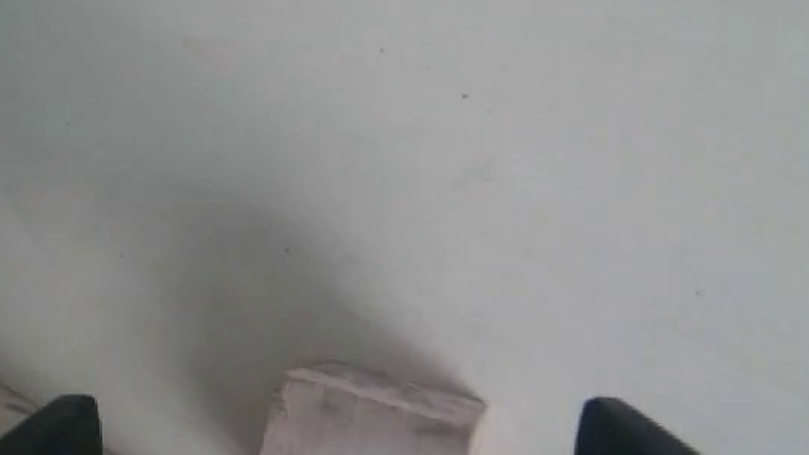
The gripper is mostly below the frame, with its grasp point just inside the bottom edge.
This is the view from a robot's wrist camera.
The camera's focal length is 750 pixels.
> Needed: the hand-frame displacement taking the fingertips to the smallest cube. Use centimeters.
right: 0.4 centimeters, down: 0.7 centimeters, forward: 1.0 centimeters
